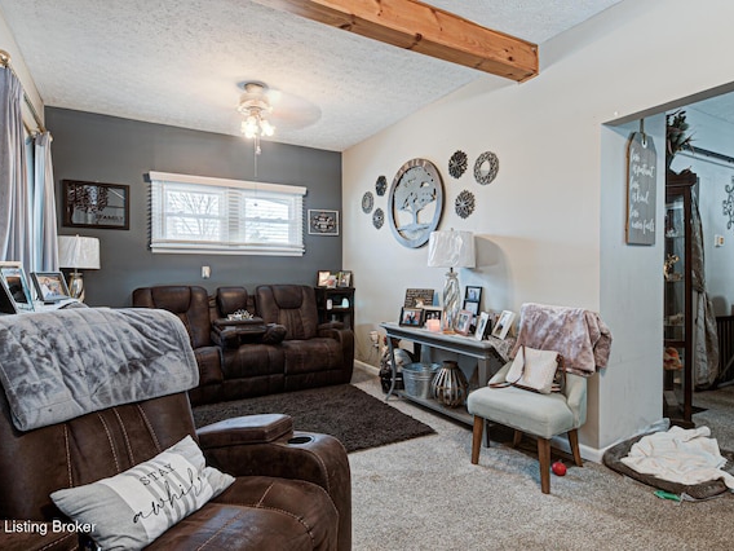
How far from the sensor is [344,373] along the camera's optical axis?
4585 mm

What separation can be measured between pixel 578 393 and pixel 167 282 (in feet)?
13.6

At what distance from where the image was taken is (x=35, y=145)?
338 cm

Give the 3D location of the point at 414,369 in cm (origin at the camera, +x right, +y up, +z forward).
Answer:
(41, -81, 375)

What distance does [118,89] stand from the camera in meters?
3.82

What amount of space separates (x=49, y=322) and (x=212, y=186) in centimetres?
380

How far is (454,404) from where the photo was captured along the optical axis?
133 inches

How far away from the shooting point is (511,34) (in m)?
2.92

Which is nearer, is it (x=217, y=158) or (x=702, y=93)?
(x=702, y=93)

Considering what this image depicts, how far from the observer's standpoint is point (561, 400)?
2538 millimetres

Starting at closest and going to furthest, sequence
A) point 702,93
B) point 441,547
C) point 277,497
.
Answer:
point 277,497, point 441,547, point 702,93

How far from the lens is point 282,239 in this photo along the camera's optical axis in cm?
539

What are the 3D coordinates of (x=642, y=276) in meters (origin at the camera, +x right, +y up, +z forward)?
(1.88, 0.00, 2.96)

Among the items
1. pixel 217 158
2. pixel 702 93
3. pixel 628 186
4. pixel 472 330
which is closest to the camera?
pixel 702 93

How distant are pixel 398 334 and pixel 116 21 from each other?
307 centimetres

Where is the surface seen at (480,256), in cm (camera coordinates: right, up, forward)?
(94, 15, 358)

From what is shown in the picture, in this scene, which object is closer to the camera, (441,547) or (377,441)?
(441,547)

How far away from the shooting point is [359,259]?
538cm

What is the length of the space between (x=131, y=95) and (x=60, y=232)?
1532 millimetres

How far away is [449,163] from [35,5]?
309cm

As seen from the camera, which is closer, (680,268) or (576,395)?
(576,395)

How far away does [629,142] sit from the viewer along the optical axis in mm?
2833

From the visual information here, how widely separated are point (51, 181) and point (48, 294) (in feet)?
4.81
